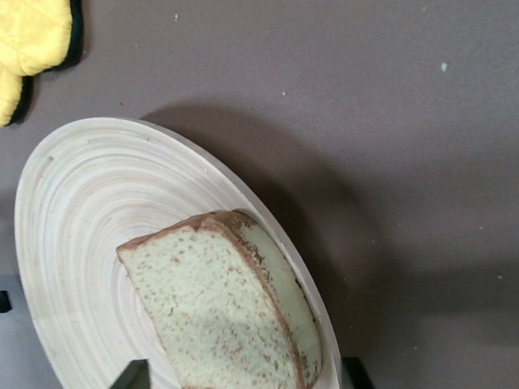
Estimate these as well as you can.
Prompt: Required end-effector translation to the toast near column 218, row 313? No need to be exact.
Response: The fingertips need to go 2 cm to the left, 2 cm up and 3 cm forward.

